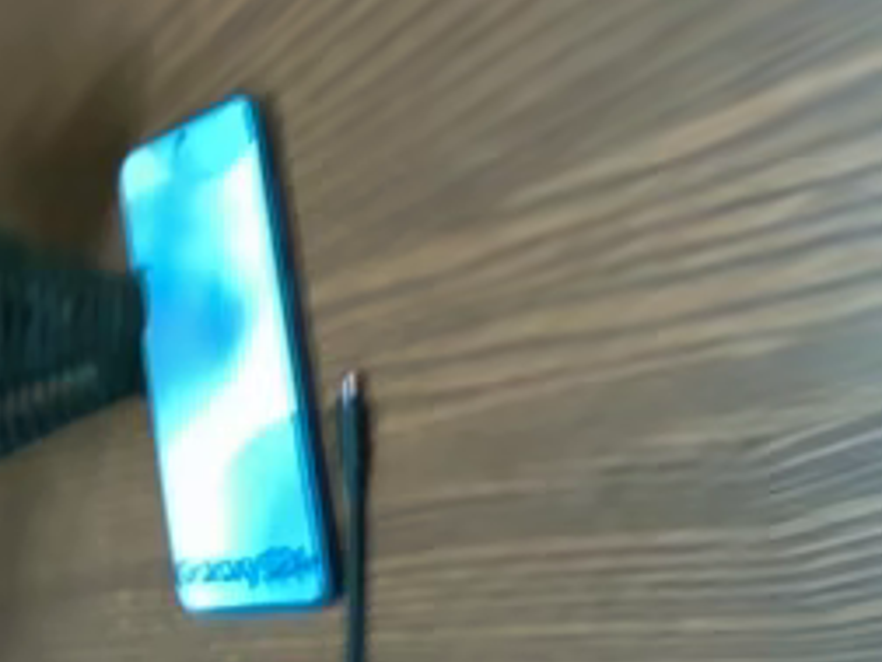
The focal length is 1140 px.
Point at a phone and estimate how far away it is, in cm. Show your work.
Location: (204, 201)
Edges: (191, 120), (263, 609)
Span in pixels = √((263 - 191)² + (609 - 120)²) = 494 px
Actual span ≈ 15.7 cm
Distance from the camera = focal length × actual span / span in pixels = 1140 × 15.7 / 494 = 36.2 cm
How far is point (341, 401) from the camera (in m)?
0.329
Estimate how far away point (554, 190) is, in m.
0.283
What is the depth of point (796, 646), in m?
0.245
